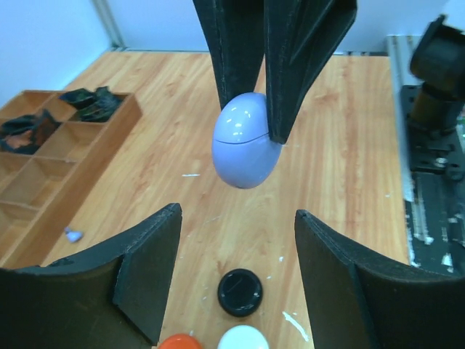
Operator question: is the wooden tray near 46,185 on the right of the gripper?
no
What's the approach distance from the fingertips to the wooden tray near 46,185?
Only counting the approach direction, the wooden tray near 46,185 is forward of the fingertip plane by 192 millimeters.
